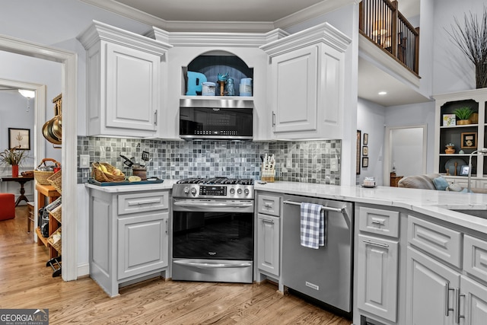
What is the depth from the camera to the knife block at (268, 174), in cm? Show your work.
Edge pixels: (261, 175), (275, 175)
True span across the line of sight ≈ 15.1 cm
Span in the image = 275 - 261 = 14 px
Focal length ≈ 310 px
Depth = focal length * true span / span in the image = 310 * 15.1 / 14 = 334.4 cm
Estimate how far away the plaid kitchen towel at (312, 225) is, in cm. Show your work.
Edge pixels: (312, 203), (312, 248)
True span across the line of sight ≈ 34.2 cm
Span in the image = 248 - 203 = 45 px
Depth = focal length * true span / span in the image = 310 * 34.2 / 45 = 235.6 cm
